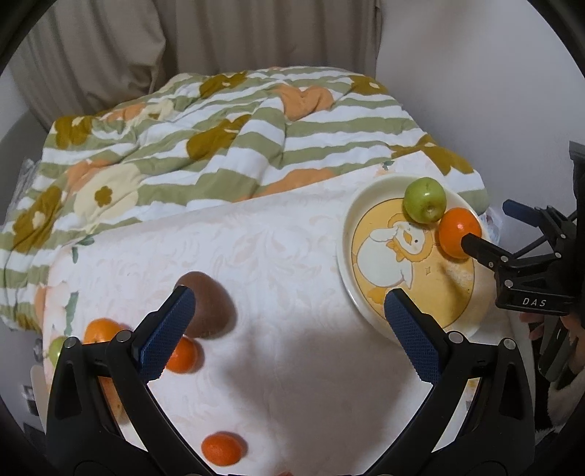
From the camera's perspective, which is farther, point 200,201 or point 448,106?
point 448,106

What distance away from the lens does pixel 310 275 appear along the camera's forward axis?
0.715 feet

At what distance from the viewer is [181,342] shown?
15.7cm

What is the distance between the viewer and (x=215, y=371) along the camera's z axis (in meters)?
0.166

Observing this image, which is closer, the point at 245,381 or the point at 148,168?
the point at 245,381

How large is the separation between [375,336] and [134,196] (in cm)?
65.3

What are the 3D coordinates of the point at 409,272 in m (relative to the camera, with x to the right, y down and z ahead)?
(0.124, 0.051, 0.210)

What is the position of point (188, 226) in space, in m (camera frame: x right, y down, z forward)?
(-0.123, 0.002, 0.250)

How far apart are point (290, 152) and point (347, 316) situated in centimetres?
49.3

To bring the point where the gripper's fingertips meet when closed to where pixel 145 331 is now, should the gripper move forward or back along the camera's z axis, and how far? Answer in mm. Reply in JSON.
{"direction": "back", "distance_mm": 66}

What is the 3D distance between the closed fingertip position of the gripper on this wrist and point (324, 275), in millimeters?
94

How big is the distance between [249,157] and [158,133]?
0.410 meters

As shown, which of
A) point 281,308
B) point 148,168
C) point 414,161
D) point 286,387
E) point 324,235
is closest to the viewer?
point 286,387

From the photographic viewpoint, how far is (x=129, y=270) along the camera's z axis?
0.218 meters

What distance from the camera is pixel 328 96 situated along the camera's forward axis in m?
0.713

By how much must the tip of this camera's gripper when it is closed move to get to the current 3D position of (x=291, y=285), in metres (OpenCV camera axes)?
(0.000, 0.025, 0.082)

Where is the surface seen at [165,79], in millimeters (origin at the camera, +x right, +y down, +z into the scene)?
(-681, -778, 887)

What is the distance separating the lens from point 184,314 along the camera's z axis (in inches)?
3.60

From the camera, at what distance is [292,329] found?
0.190m

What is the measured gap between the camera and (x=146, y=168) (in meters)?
0.539

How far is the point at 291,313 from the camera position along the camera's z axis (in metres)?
0.198

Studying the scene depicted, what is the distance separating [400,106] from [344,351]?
845mm

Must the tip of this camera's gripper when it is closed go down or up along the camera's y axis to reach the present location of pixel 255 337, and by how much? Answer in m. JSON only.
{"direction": "down", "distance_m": 0.069}

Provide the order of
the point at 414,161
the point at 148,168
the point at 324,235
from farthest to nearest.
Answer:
the point at 148,168 → the point at 414,161 → the point at 324,235

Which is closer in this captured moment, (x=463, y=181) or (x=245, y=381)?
(x=245, y=381)

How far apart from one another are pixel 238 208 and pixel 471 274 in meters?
0.299

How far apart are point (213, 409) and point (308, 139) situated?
0.652 meters
